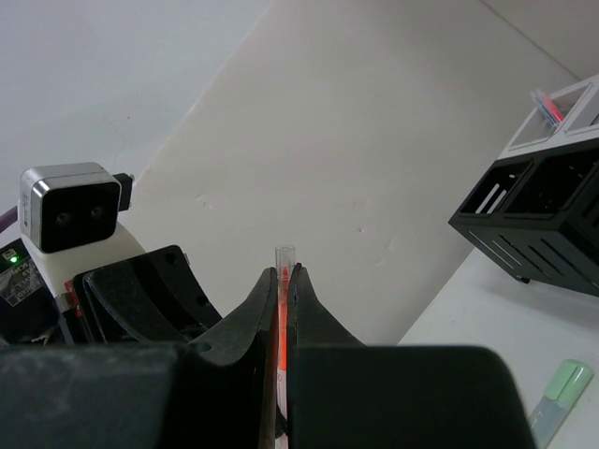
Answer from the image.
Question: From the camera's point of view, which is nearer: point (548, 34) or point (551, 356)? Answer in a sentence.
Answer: Point (551, 356) is closer to the camera.

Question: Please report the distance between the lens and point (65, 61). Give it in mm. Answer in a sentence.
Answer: It's about 667 mm away.

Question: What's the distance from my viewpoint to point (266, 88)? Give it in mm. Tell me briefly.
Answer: Roughly 662 mm from the viewpoint.

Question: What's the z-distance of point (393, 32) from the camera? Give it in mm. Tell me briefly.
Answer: Close to 660 mm.

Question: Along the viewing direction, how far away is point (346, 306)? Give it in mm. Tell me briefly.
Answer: Close to 684 mm.

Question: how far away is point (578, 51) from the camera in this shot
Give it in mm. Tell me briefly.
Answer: 623 mm.

